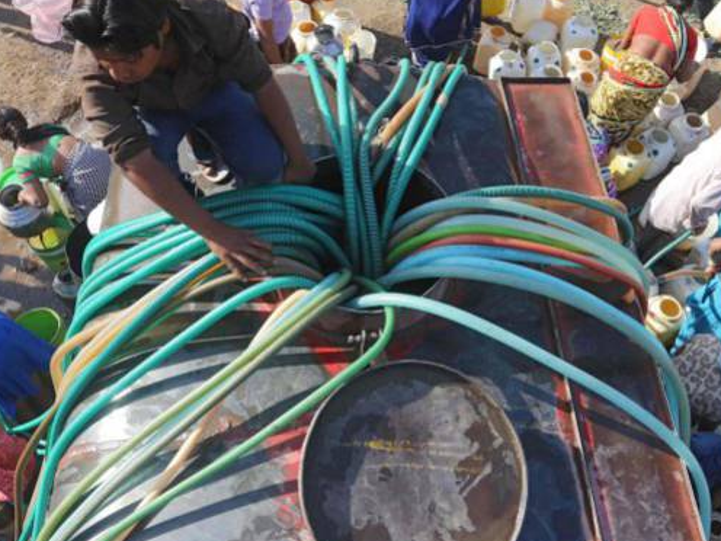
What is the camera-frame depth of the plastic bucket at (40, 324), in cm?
379.9
